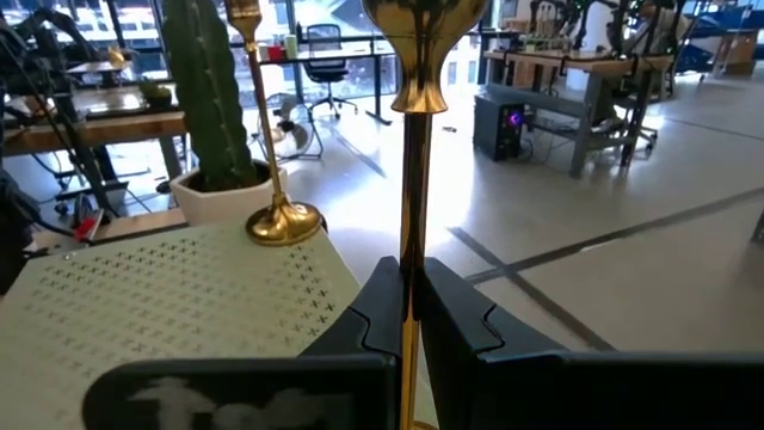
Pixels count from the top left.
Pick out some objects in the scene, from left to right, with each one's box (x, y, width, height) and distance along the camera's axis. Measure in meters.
1. wooden workbench: [4, 87, 182, 69]; 1.287 m
2. small potted plant: [138, 79, 34, 30]; 1.537 m
3. green cactus: [161, 0, 105, 191]; 0.399 m
4. white plant pot: [170, 168, 118, 58]; 0.459 m
5. white electric fan: [257, 93, 67, 68]; 3.391 m
6. black desk: [261, 48, 134, 77]; 4.456 m
7. black office chair: [304, 24, 54, 94]; 4.642 m
8. black computer tower: [473, 91, 51, 70]; 3.246 m
9. wooden workbench: [485, 50, 187, 26]; 2.780 m

